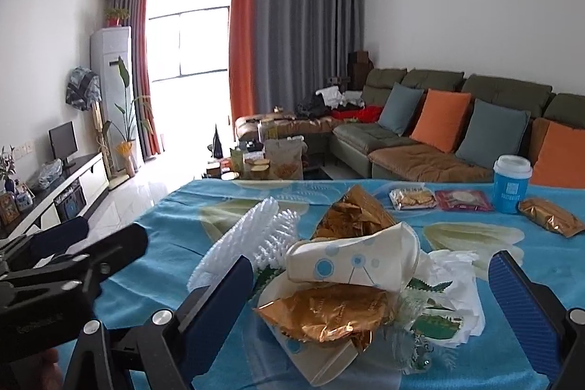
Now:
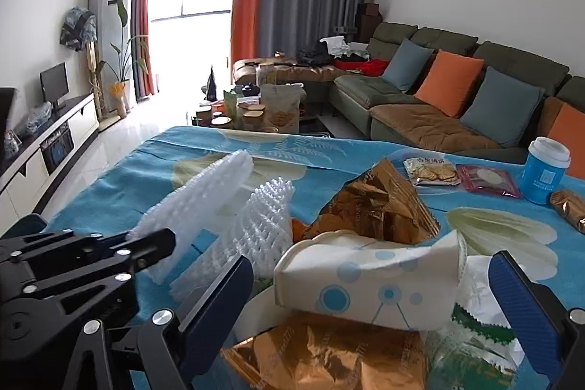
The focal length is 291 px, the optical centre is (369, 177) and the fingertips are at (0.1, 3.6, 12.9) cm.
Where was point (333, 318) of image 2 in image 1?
[326, 286]
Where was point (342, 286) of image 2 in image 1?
[328, 258]
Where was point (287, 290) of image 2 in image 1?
[294, 268]
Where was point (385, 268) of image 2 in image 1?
[354, 245]
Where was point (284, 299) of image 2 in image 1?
[292, 273]
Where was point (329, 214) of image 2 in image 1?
[323, 229]
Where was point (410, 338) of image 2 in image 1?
[378, 296]
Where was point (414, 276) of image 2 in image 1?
[373, 248]
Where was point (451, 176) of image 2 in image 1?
[428, 200]
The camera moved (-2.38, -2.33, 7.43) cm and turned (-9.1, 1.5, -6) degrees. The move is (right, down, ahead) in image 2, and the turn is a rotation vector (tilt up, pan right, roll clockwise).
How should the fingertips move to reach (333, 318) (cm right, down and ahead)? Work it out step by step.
Same point in image 1: (326, 286)
Lens distortion: large, but it has little effect on this depth
Without the rotation = (326, 286) rotated by (9.1, -1.5, 6) degrees = (312, 231)
Shift in y = 231 − 318 = -87 px
Pixels from centre = 231 − 177 = 54 px
Depth = (focal length × move down − pixels from centre × move ahead) ÷ shift = (291 × (-2.33) − 54 × 7.43) ÷ (-87) = (-678.03 − 401.22) ÷ (-87) = -1079.25 ÷ (-87) = 12.4 cm
Right of the camera ≈ -1.7 cm
Down from the camera ≈ 6.6 cm
From the fingertips = (right, down, depth) − fingertips = (-1.7, 6.6, 12.4) − (0.1, 3.6, 12.9) = (-1.8, 3.0, -0.5) cm
Is that point where the fingertips would close? no
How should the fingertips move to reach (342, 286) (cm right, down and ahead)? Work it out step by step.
Same point in image 1: (328, 258)
Lens distortion: small
Without the rotation = (328, 258) rotated by (9.1, -1.5, 6) degrees = (316, 205)
Shift in y = 205 − 286 = -81 px
Pixels from centre = 205 − 177 = 28 px
Depth = (focal length × move down − pixels from centre × move ahead) ÷ shift = (291 × (-2.33) − 28 × 7.43) ÷ (-81) = (-678.03 − 208.04) ÷ (-81) = -886.07 ÷ (-81) = 10.9 cm
Right of the camera ≈ -1.1 cm
Down from the camera ≈ 4.3 cm
From the fingertips = (right, down, depth) − fingertips = (-1.1, 4.3, 10.9) − (0.1, 3.6, 12.9) = (-1.2, 0.7, -2.0) cm
Is that point where the fingertips would close? yes
